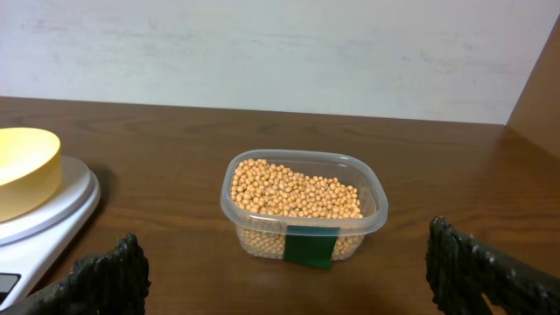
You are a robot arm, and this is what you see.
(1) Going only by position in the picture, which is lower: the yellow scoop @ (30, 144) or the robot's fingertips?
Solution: the robot's fingertips
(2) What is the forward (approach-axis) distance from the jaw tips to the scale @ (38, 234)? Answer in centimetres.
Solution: 13.8 centimetres
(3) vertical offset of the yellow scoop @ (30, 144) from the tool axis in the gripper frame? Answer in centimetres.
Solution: down: 4.6 centimetres
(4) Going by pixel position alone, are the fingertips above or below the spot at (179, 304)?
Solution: above
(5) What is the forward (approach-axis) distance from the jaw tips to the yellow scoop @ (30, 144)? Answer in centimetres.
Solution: 21.3 centimetres
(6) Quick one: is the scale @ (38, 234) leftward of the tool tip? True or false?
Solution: true
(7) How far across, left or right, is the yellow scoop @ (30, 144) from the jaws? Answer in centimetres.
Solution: left: 27.4 centimetres
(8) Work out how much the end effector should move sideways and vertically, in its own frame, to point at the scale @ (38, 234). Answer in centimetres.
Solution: left: 22.8 centimetres and down: 10.8 centimetres
